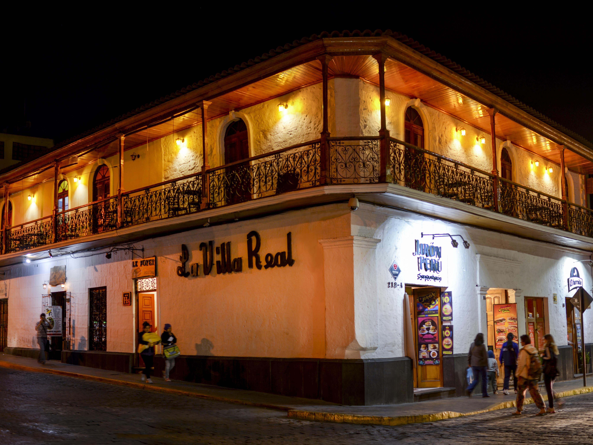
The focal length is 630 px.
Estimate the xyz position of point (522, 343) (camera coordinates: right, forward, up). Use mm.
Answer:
(4394, 12240, -2350)

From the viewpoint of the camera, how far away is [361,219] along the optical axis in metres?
13.0

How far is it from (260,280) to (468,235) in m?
5.71

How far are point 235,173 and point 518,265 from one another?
9.13 meters

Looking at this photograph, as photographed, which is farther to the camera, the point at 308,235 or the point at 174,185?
the point at 174,185

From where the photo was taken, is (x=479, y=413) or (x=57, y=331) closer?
(x=479, y=413)

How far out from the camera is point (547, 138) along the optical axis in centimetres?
1901

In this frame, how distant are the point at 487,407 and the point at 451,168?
5356mm

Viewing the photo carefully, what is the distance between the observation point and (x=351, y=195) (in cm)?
1271

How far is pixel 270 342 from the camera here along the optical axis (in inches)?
559

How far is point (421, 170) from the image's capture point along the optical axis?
1374cm

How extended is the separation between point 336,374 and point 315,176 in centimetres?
405

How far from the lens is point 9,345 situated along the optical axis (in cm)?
2377

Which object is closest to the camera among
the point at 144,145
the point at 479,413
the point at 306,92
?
the point at 479,413

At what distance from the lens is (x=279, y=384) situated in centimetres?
1374

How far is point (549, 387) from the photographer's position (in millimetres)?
12458

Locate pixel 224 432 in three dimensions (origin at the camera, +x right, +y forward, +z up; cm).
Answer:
(-111, 966, -322)

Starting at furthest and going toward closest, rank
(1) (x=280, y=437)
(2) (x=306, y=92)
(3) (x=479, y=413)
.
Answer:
1. (2) (x=306, y=92)
2. (3) (x=479, y=413)
3. (1) (x=280, y=437)

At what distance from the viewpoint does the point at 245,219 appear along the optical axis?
14930mm

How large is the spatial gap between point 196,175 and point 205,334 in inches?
157

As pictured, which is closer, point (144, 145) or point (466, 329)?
point (466, 329)

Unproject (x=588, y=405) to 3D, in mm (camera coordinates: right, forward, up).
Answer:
(6278, 13559, -3935)

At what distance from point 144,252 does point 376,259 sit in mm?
7467
